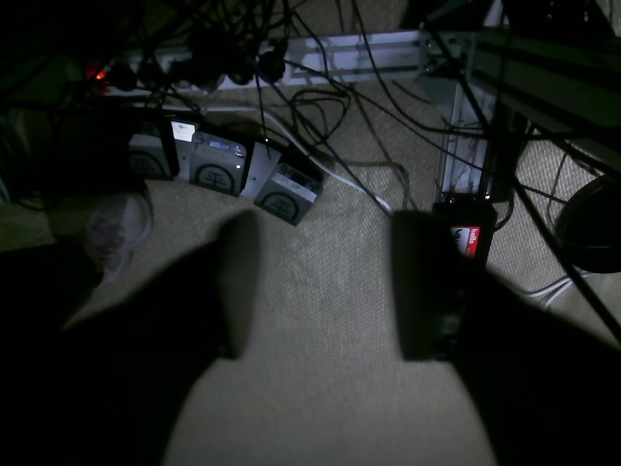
Operator: how far away is the point at (285, 356) from the camera in this shot
Report lengths in centimetres. Return JSON.
Robot: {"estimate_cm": 88.2}
Operator: For this image, is the point at (238, 174) less than 40 centimeters away from the camera? Return JSON.
Robot: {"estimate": false}
Operator: The point at (145, 212) closer than the point at (164, 116)? Return JSON.
Robot: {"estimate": false}
Operator: How much is the distance from the point at (381, 174) to the point at (285, 356)? Report lengths in centimetres. Return JSON.
Robot: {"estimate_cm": 52.4}
Operator: So how far away from us is the point at (381, 174) in this picture? Report lengths in centimetres. Return JSON.
Robot: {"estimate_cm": 62.0}
Operator: Which is farther from the spot the photo was taken from, the point at (424, 144) or the point at (438, 68)? Return JSON.
Robot: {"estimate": "point at (424, 144)"}
